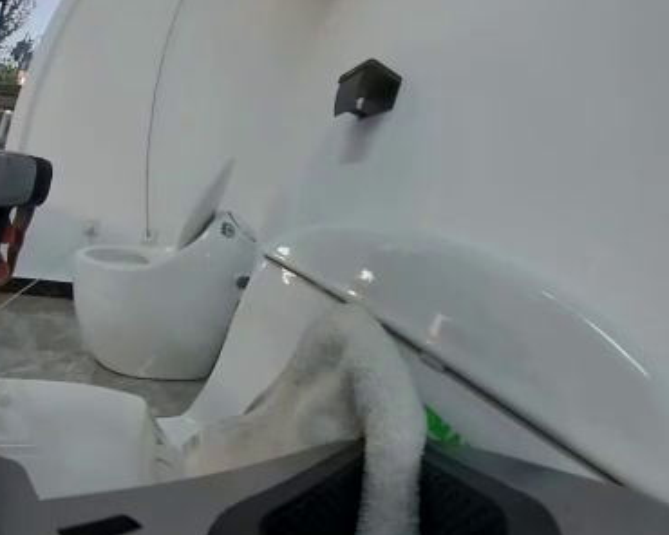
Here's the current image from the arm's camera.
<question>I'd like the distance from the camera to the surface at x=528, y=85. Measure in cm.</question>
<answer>It's 39.7 centimetres away.</answer>
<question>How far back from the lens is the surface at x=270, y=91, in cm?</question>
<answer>It's 171.1 centimetres away.</answer>
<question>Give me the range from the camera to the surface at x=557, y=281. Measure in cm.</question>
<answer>Somewhere near 31.8 centimetres.</answer>
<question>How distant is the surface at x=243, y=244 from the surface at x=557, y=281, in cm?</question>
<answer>They're about 99.2 centimetres apart.</answer>
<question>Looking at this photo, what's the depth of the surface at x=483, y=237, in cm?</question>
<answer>Maybe 44.3 centimetres.</answer>
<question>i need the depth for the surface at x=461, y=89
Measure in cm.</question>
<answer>53.6 centimetres or so.</answer>
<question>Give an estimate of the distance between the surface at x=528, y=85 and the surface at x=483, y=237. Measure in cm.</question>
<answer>Estimated: 31.8 centimetres.</answer>
